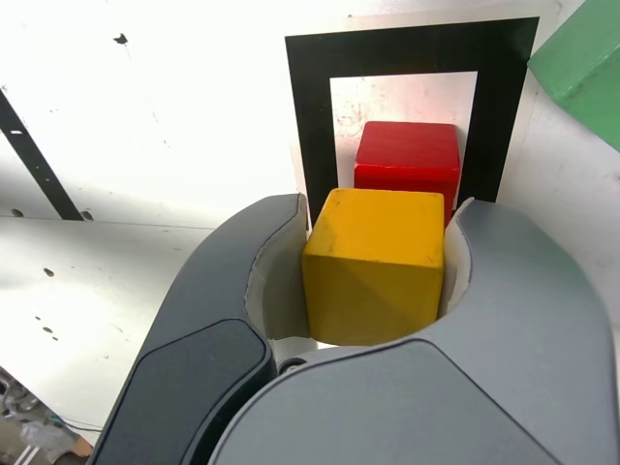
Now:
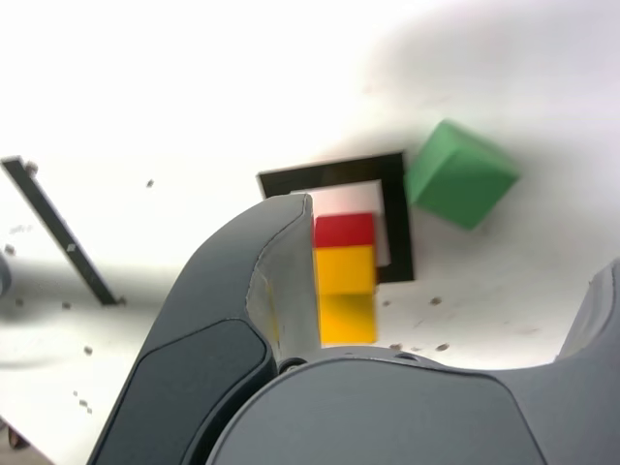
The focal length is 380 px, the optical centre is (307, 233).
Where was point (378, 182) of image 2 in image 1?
[472, 74]
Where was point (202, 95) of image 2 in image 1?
out of view
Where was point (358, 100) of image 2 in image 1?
out of view
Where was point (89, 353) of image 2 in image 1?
[50, 274]
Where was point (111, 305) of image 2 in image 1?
[74, 220]
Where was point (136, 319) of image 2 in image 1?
[102, 239]
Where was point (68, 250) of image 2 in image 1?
[10, 135]
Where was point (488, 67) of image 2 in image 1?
out of view
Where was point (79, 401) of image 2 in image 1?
[44, 328]
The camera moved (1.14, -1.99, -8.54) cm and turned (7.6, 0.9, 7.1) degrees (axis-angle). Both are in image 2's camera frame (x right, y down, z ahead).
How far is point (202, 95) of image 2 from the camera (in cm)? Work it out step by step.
Same point in image 1: out of view, so can't triangulate
Depth ≈ 22.9 cm
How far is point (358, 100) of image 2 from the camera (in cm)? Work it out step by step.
Same point in image 1: out of view, so can't triangulate
Depth ≈ 21.9 cm
